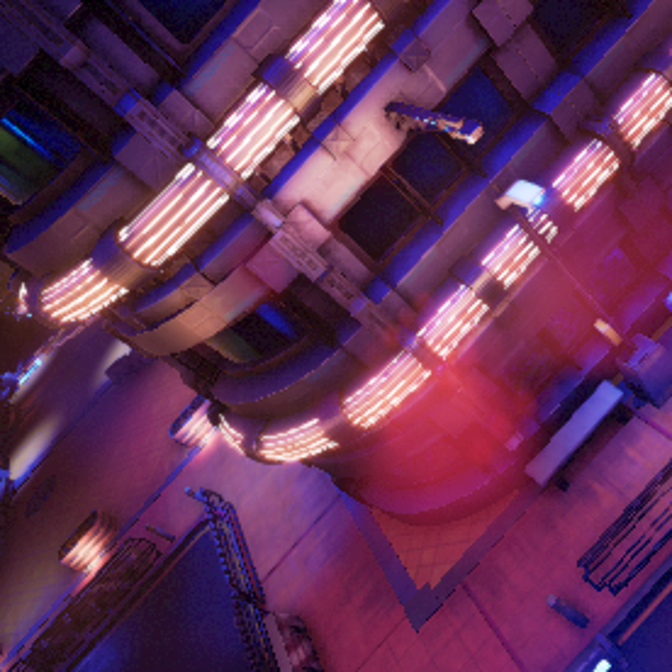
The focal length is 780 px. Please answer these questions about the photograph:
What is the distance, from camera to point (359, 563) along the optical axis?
18.6 m

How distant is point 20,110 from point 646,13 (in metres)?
10.4

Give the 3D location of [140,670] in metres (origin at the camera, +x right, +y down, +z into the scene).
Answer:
(-5.49, 9.77, 23.33)

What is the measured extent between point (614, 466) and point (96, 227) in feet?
33.5

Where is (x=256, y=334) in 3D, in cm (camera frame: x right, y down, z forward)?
(-135, 1, 1482)

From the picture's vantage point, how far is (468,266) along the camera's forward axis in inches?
537

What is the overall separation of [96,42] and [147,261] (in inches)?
123

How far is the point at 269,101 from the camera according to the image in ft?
37.6

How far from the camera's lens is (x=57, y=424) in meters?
43.8

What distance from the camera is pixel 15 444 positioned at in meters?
47.3

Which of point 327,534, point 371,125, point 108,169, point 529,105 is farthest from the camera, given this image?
point 327,534

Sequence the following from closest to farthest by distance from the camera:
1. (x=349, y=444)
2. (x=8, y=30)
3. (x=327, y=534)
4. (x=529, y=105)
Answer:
(x=8, y=30)
(x=529, y=105)
(x=349, y=444)
(x=327, y=534)

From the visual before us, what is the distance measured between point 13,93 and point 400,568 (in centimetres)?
1188

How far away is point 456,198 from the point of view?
46.1ft

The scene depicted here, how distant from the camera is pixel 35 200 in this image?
13.2 metres

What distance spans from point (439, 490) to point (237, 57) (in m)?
9.72

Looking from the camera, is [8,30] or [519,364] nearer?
[8,30]

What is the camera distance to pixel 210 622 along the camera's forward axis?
22.2 meters

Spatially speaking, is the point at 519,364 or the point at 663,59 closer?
the point at 663,59

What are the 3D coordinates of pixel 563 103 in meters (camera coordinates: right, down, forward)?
(4.08, -4.08, 13.45)

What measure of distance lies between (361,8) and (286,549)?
14.5 m

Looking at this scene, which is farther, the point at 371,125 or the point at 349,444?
the point at 349,444

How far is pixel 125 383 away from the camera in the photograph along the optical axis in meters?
39.9
